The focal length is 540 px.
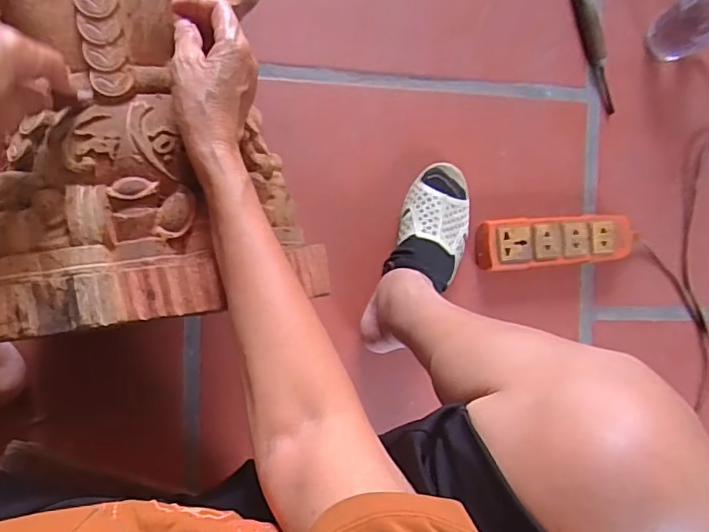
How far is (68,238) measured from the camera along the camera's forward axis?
1.355ft

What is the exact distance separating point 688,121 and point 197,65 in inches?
27.48

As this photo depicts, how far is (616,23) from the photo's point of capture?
85.4 centimetres

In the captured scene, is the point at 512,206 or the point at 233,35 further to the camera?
the point at 512,206

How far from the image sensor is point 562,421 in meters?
0.261

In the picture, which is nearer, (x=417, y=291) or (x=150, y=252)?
(x=150, y=252)

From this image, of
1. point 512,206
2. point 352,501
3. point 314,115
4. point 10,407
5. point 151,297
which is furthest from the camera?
point 512,206

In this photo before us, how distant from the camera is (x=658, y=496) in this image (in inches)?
9.10

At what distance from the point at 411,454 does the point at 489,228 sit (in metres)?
0.447

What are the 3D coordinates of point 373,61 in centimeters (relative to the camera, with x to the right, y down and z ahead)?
(1.9, -25.2, 72.5)

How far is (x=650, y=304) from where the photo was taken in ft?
2.604

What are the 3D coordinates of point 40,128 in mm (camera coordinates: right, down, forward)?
(-254, -110, 426)

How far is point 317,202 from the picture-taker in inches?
27.69

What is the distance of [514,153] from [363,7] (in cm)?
27.0

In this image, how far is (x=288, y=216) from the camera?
52.2 cm

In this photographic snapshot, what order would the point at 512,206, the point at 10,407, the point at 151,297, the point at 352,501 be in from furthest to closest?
the point at 512,206 → the point at 10,407 → the point at 151,297 → the point at 352,501

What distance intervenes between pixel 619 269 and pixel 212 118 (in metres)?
0.599

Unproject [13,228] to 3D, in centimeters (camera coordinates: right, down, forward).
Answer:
(-27.0, -3.0, 40.7)

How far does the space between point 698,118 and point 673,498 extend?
75.0 centimetres

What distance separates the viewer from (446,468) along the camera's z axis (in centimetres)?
29.3

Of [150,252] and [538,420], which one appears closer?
[538,420]

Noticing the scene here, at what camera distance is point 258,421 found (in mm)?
339

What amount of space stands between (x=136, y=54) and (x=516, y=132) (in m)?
0.503
